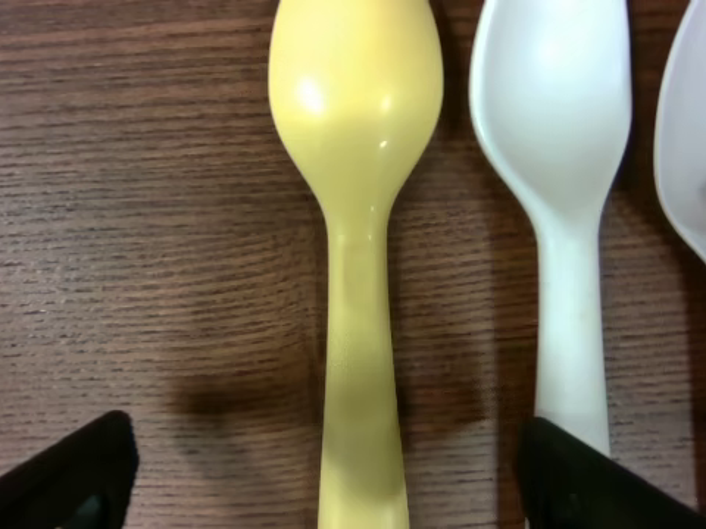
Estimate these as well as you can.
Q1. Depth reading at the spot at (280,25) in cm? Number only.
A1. 9.0

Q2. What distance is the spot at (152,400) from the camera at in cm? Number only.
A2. 10.5

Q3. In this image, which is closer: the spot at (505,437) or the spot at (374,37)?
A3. spot at (374,37)

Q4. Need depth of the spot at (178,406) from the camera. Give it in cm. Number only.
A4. 10.5

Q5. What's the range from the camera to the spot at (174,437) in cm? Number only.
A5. 10.6

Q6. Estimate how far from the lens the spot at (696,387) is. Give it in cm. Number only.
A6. 11.3

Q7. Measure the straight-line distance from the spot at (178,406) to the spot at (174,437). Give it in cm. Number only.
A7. 0.7

